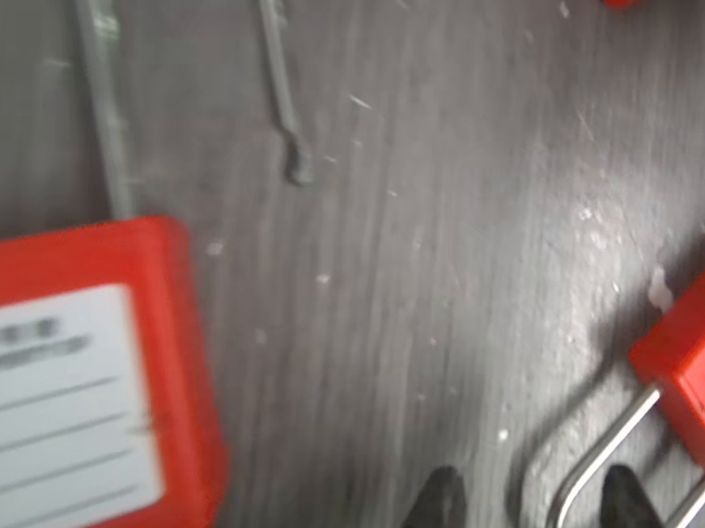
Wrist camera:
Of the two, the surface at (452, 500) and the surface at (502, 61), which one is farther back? The surface at (502, 61).
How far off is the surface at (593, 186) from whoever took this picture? About 4.6 in.
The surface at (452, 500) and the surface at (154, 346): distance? About 1.9 in.
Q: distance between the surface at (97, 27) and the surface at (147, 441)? About 2.6 in.
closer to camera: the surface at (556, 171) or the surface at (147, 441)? The surface at (147, 441).
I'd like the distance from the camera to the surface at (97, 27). About 4.3 in.
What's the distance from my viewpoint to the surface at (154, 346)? About 3.7 in.
